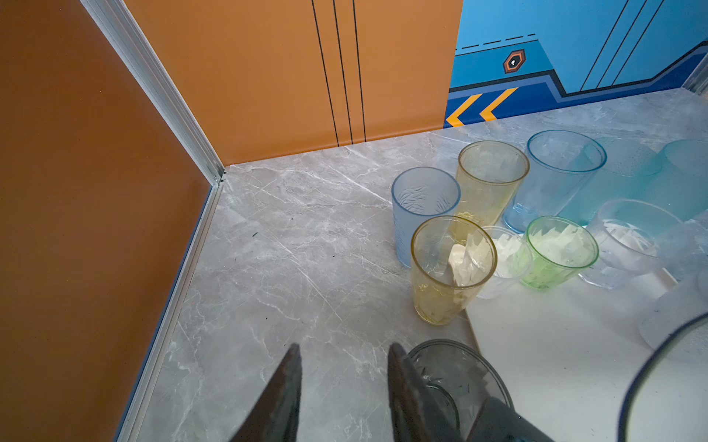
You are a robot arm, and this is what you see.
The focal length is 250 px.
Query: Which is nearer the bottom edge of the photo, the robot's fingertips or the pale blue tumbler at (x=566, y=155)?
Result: The robot's fingertips
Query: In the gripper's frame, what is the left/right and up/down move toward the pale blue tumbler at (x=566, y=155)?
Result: Right 12.5 inches, up 0.1 inches
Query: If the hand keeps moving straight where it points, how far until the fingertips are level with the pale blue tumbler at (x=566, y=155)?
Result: 11.2 inches
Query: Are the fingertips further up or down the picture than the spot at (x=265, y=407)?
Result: Up
